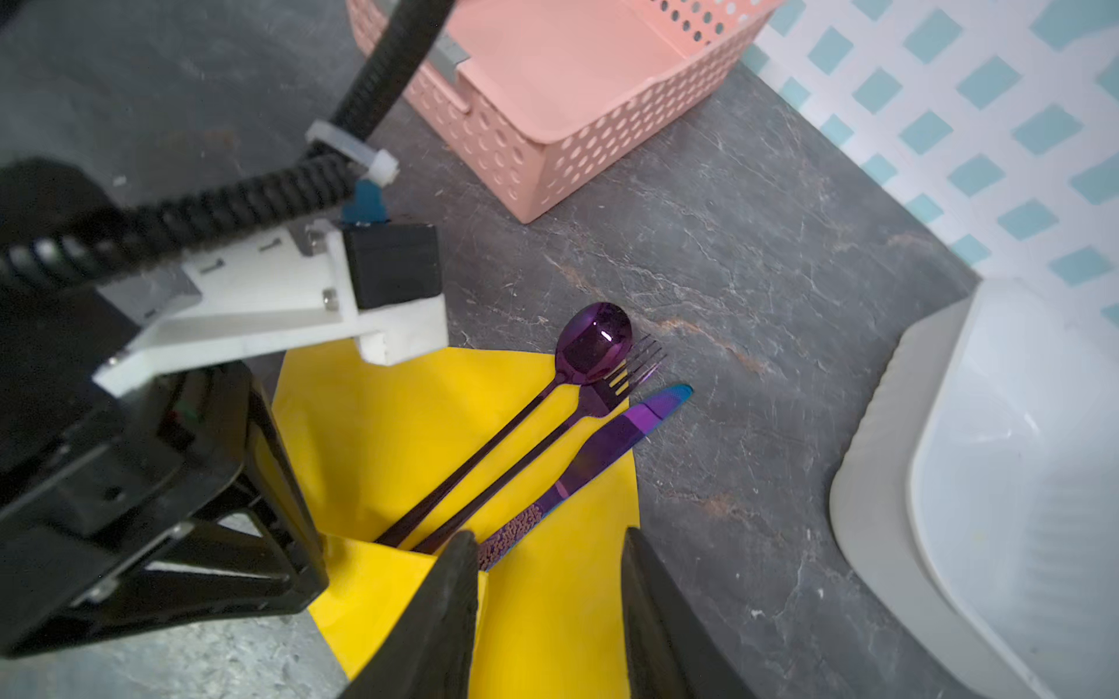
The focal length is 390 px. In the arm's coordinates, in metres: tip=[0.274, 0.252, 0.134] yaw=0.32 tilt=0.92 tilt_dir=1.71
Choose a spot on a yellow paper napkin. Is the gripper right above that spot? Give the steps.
Yellow paper napkin: at (394, 436)
Where the gripper would land: (491, 541)
Gap right in the picture ≈ -0.054 m
Gap up in the picture ≈ 0.049 m
Picture right, in the arm's axes = (cos(yaw), sin(yaw)) = (cos(0.32), sin(0.32)) = (0.949, 0.315)
Picture up, in the arm's axes = (-sin(yaw), cos(yaw)) = (-0.315, 0.949)
Move = gap right × picture right + gap up × picture up = -0.054 × (0.949, 0.315) + 0.049 × (-0.315, 0.949) = (-0.067, 0.029) m
New position = tip + move = (0.274, 0.252) + (-0.067, 0.029) = (0.207, 0.281) m
Length of the move = √((-0.067)² + 0.029²) = 0.073 m
Lined up (within 0.02 m)? 0.073 ≥ 0.02, so no
